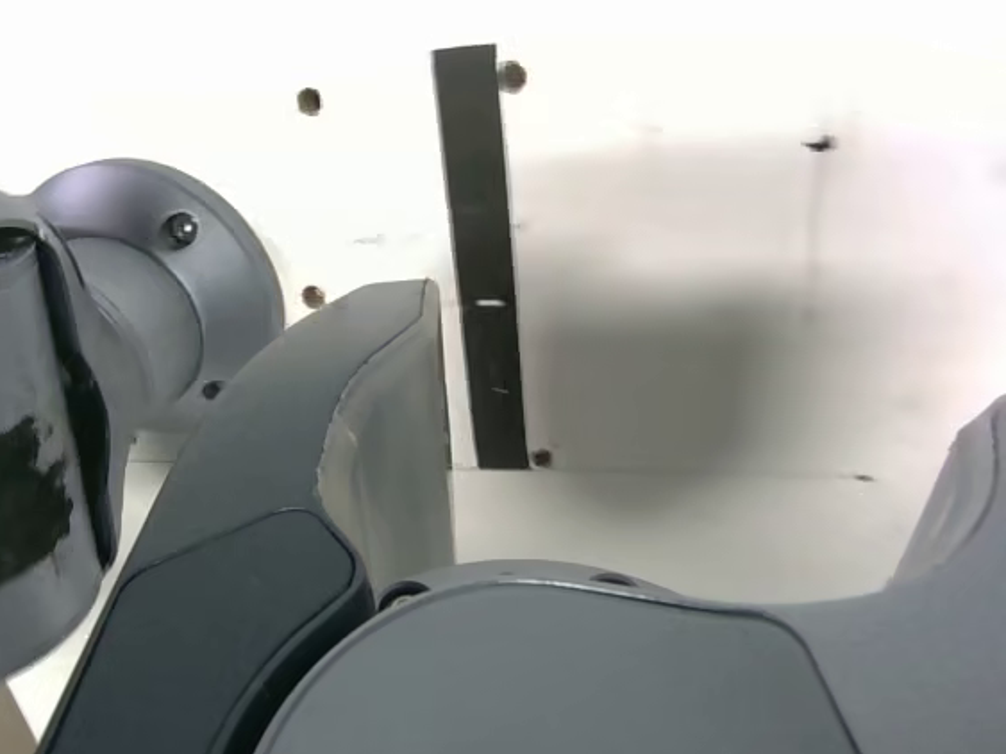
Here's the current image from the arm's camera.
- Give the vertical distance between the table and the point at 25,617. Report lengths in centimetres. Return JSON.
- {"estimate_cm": 11.7}
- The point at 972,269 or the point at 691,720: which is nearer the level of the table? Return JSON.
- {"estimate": "point at 972,269"}
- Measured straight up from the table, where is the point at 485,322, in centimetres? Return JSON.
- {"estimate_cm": 0.0}
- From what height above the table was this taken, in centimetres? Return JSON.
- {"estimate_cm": 22.3}
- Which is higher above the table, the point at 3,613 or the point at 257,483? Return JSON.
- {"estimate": "point at 257,483"}
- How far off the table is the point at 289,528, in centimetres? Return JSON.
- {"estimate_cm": 16.9}
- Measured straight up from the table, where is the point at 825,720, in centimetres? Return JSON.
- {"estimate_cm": 18.6}
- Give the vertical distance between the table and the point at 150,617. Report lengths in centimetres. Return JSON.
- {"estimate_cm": 18.0}
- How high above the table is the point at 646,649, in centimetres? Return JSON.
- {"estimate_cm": 18.2}
